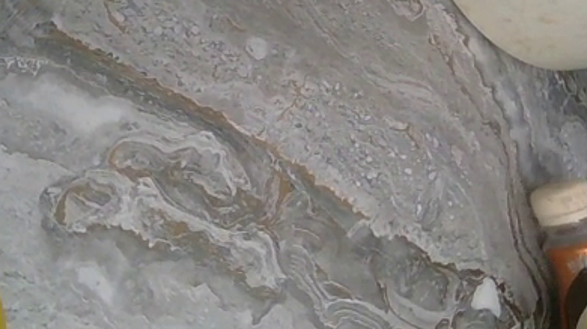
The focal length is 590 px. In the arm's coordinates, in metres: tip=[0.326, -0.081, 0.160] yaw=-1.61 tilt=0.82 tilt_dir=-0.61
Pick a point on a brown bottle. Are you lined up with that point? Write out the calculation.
Brown bottle: pixel (581, 244)
Spot straight below the gripper: (94, 257)
Gap right in the picture ≈ 0.248 m
Gap up in the picture ≈ 0.002 m
Picture right, in the arm's axes = (cos(yaw), sin(yaw)) = (cos(-1.61), sin(-1.61)) = (-0.039, -0.999)
Picture up, in the arm's axes = (-sin(yaw), cos(yaw)) = (0.999, -0.039)
Move = gap right × picture right + gap up × picture up = 0.248 × (-0.039, -0.999) + 0.002 × (0.999, -0.039) = (-0.008, -0.248) m
New position = tip + move = (0.326, -0.081) + (-0.008, -0.248) = (0.318, -0.329) m
Length of the move = √((-0.008)² + (-0.248)²) = 0.248 m
Lined up (within 0.02 m)? 0.248 ≥ 0.02, so no
